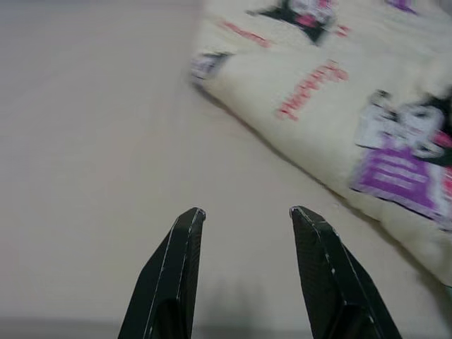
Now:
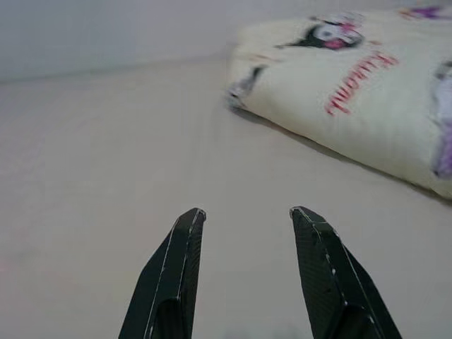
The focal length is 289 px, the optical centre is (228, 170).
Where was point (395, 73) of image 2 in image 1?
[342, 86]
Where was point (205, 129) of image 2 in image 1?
[168, 105]
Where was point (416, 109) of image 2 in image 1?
[347, 130]
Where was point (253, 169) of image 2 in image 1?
[207, 158]
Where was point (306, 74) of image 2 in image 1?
[265, 72]
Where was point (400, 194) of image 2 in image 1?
[323, 197]
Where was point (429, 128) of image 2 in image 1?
[352, 150]
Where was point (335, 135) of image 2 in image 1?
[281, 137]
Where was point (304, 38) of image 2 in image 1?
[278, 6]
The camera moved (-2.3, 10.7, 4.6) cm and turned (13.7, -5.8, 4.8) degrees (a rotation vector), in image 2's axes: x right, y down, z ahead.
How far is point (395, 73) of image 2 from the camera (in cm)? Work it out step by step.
In image 1: (342, 86)
Lens distortion: small
Corrected for the turn = (342, 86) rotated by (-13.7, 5.8, -4.8) degrees = (367, 145)
Shift in y = 145 - 73 = 72 px
Pixels from centre = 145 - 170 = -25 px
Depth = (focal length * move down - pixels from centre * move ahead) / shift = (289 * 10.7 - (-25) * 4.6) / 72 = (3092.3 - (-115)) / 72 = 3207.3 / 72 = 44.5 cm
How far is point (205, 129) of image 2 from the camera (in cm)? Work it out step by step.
In image 1: (168, 105)
Lens distortion: small
Corrected for the turn = (168, 105) rotated by (-13.7, 5.8, -4.8) degrees = (197, 179)
Shift in y = 179 - 129 = 50 px
Pixels from centre = 179 - 170 = 9 px
Depth = (focal length * move down - pixels from centre * move ahead) / shift = (289 * 10.7 - 9 * 4.6) / 50 = (3092.3 - 41.4) / 50 = 3050.9 / 50 = 61.0 cm
